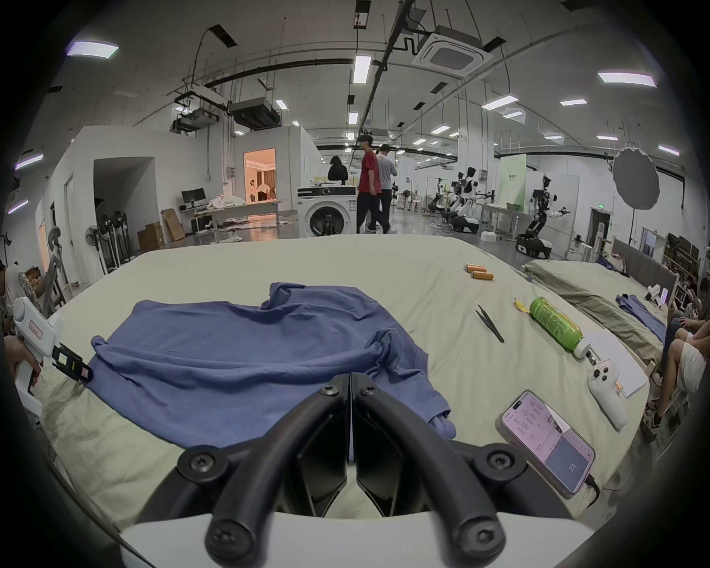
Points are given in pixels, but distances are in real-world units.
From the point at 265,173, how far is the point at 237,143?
1.480m

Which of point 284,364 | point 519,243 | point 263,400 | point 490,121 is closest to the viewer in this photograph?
point 263,400

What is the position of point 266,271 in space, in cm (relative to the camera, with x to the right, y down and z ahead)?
(-27.0, -3.9, 60.4)

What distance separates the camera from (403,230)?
4.396m

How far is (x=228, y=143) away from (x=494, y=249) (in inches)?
304.57

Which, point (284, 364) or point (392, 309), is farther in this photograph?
point (392, 309)

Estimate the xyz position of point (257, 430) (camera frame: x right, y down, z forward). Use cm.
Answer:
(-11.1, 16.6, 18.5)

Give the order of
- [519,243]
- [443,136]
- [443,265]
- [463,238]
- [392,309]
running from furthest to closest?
[443,136], [463,238], [519,243], [443,265], [392,309]

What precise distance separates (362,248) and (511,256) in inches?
130.22

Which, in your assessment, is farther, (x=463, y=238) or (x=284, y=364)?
(x=463, y=238)

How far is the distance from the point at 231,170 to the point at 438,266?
24.343 ft

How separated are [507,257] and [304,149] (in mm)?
6572

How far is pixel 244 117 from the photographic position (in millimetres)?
4024

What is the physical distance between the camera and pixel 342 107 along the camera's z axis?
642.1 centimetres

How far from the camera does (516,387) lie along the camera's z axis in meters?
0.222

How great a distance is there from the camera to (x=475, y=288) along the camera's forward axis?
1.660 ft

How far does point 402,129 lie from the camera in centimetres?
695.5

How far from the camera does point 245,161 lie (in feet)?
18.363

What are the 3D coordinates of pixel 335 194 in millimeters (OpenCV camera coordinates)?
(-186, -867, 1903)

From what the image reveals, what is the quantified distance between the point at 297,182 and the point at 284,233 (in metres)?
3.000

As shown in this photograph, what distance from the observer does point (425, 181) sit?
7.132 m

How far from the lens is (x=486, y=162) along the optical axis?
5.222 metres
